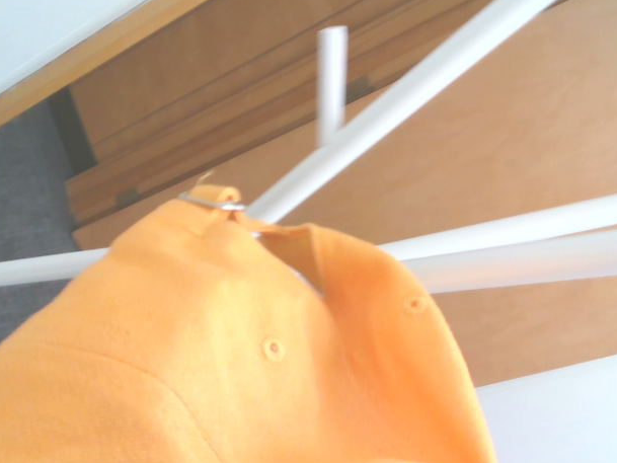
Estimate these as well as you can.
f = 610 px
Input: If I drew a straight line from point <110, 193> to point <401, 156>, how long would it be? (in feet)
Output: 3.5 feet
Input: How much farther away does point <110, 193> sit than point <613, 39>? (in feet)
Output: 2.3 feet
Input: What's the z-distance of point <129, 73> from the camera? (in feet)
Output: 6.8 feet
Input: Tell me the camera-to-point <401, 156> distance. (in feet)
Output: 5.4 feet
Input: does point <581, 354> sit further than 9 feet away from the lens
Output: No
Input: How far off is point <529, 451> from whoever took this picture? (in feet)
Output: 5.9 feet
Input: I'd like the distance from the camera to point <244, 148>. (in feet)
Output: 6.3 feet
